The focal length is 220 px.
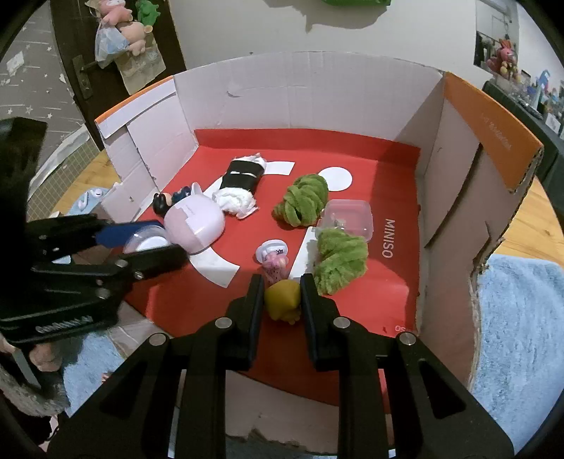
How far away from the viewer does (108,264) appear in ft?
0.296

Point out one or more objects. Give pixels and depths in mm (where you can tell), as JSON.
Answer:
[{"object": "light blue cloth", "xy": [521, 317]}, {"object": "clear plastic container", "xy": [348, 215]}, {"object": "large cardboard box", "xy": [306, 95], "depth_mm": 172}, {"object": "red floor", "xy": [352, 293], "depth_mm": 120}, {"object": "small yellow soft toy", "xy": [282, 300], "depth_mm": 106}]

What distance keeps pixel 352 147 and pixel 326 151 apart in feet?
0.091

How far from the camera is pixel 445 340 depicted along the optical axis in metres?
0.069

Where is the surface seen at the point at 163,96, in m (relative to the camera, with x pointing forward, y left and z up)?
(0.185, 0.130, 0.142)

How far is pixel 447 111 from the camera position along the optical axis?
0.361 ft

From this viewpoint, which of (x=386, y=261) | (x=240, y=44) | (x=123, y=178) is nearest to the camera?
(x=386, y=261)

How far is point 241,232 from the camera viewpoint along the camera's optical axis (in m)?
0.166

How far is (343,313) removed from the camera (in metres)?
0.113

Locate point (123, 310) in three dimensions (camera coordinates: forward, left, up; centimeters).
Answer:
(12.6, 12.0, -6.5)

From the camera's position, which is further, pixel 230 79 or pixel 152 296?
pixel 230 79

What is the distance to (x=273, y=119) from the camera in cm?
20.3

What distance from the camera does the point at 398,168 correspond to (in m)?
0.180

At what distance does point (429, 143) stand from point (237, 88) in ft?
0.630

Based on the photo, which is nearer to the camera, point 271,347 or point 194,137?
point 271,347

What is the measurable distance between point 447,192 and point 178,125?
278 millimetres

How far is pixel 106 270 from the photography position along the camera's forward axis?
85 mm

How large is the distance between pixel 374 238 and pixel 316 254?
0.143 ft
